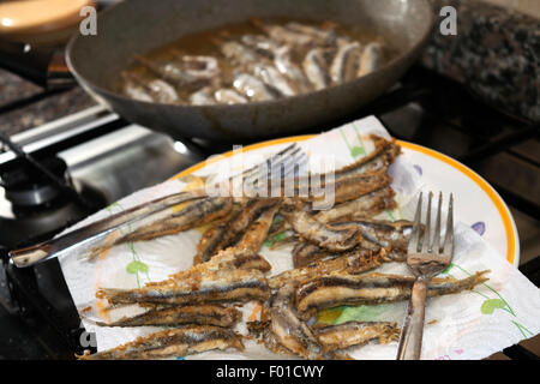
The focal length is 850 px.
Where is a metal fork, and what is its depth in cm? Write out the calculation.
Position in the image: (144, 213)
Edge pixels: (12, 261), (303, 153)
Apparent size = √((303 − 12)² + (261 − 153)²) = 310 px
Actual size ≈ 19.7 cm
Distance = focal length × actual size ÷ apparent size = 850 × 19.7 ÷ 310 = 54.0 cm
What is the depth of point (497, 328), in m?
0.468
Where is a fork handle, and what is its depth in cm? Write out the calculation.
Position in the image: (414, 323)
Edge pixels: (407, 359), (423, 277)
Apparent size = √((423 − 407)² + (359 − 277)²) = 84 px
Actual size ≈ 4.5 cm
Distance = focal length × actual size ÷ apparent size = 850 × 4.5 ÷ 84 = 45.5 cm
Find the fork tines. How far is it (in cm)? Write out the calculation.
Position in the image: (427, 238)
Edge pixels: (429, 252), (439, 192)
Apparent size = √((439 − 429)² + (252 − 192)²) = 61 px
Actual size ≈ 3.7 cm
Distance = focal length × actual size ÷ apparent size = 850 × 3.7 ÷ 61 = 51.6 cm
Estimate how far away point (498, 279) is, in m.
0.487
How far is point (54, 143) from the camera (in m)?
0.676
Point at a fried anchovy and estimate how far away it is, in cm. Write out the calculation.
Position in the image: (371, 288)
Edge pixels: (297, 295), (486, 279)
Apparent size = √((486 − 297)² + (295 − 279)²) = 190 px
Actual size ≈ 11.0 cm
Distance = focal length × actual size ÷ apparent size = 850 × 11.0 ÷ 190 = 49.2 cm
